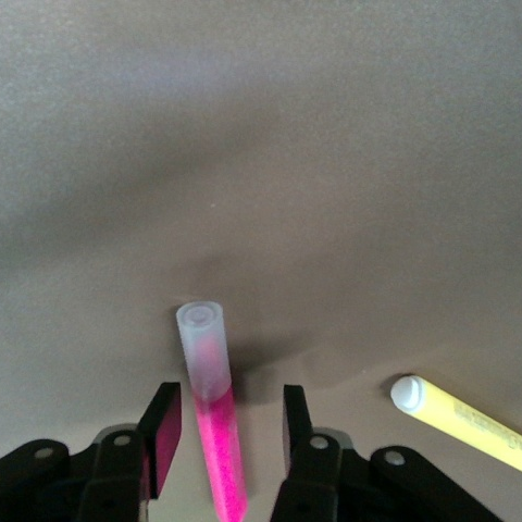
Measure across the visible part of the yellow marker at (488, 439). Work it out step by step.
True size ≈ 1.5 cm
Endpoints: (482, 451), (498, 422)
Apparent size = √((498 − 482)² + (451 − 422)²) = 33 px
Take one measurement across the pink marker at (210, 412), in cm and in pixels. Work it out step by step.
True size ≈ 1.6 cm
Endpoints: (195, 414), (235, 409)
Apparent size = √((235 − 195)² + (414 − 409)²) = 40 px
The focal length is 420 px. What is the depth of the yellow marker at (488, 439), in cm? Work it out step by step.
Depth = focal length × true size ÷ apparent size = 420 × 1.5 ÷ 33 = 19.1 cm
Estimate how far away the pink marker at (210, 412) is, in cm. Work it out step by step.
Depth = focal length × true size ÷ apparent size = 420 × 1.6 ÷ 40 = 16.8 cm
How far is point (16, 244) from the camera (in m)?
0.13
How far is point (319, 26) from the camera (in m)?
0.10
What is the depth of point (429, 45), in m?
0.11
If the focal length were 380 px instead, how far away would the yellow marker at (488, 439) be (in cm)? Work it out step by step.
Depth = focal length × true size ÷ apparent size = 380 × 1.5 ÷ 33 = 17.3 cm
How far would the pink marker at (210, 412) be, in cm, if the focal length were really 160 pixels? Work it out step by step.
Depth = focal length × true size ÷ apparent size = 160 × 1.6 ÷ 40 = 6.4 cm
